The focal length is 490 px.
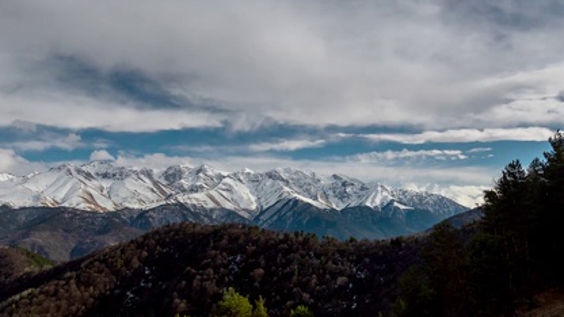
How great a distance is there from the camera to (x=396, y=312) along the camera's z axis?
214 ft

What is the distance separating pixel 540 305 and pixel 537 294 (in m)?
3.76

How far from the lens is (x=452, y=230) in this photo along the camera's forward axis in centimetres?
6195

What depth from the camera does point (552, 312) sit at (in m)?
50.3

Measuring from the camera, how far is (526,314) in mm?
52226

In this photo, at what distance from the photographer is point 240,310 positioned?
6309 centimetres

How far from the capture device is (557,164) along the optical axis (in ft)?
200

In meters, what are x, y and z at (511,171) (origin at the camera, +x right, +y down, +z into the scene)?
(25.70, 1.32, 58.35)

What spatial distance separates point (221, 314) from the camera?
64665 millimetres

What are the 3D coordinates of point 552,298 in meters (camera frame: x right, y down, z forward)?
(28.56, 14.79, 56.38)

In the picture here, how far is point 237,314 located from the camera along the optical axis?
62231 mm

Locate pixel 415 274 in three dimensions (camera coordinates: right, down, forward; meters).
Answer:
(16.55, 14.45, 64.93)

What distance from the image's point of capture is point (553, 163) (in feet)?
206
